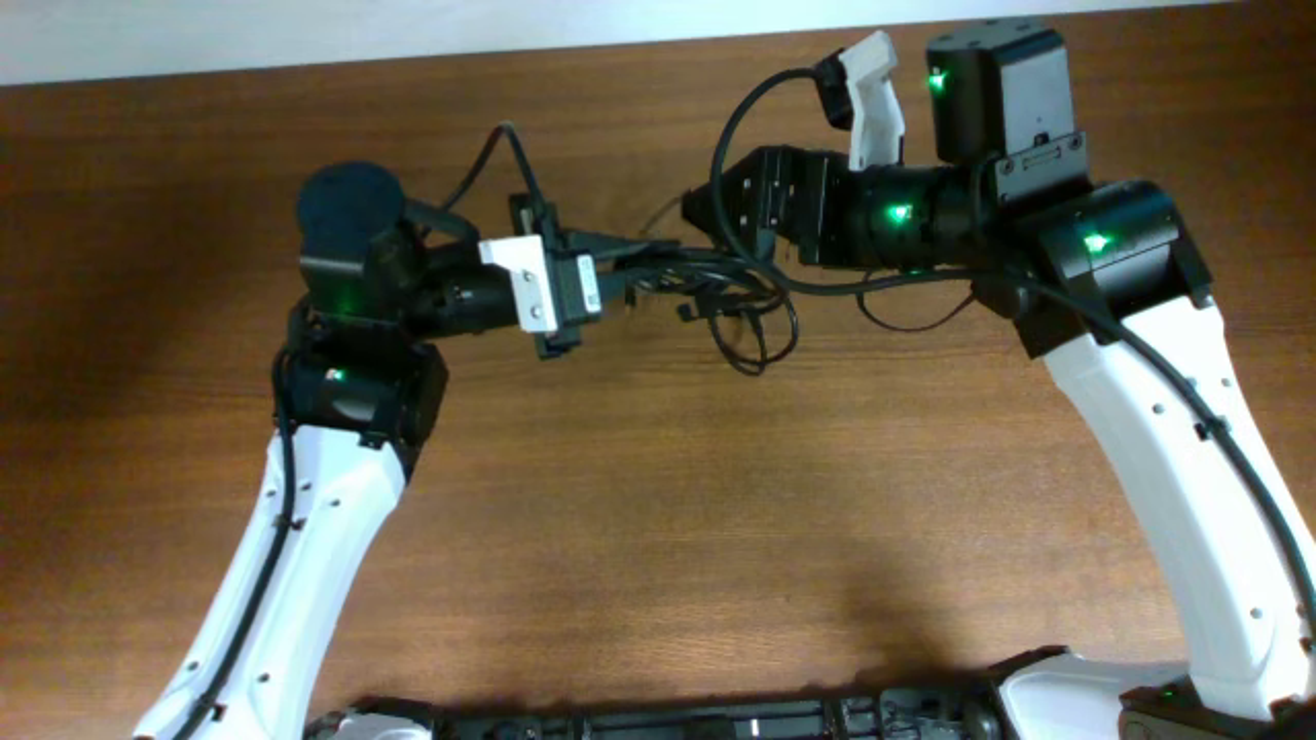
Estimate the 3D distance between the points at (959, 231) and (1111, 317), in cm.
10.9
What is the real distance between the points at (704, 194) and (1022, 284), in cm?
21.1
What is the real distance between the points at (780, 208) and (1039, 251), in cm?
15.2
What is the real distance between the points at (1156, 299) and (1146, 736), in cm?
21.6
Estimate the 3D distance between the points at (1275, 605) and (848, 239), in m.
0.277
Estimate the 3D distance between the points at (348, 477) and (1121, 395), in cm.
37.7
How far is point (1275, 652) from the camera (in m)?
0.386
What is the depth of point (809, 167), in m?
0.530
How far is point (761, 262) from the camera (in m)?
0.534
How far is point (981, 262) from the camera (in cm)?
45.3
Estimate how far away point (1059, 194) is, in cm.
47.0
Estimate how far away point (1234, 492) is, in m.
0.400
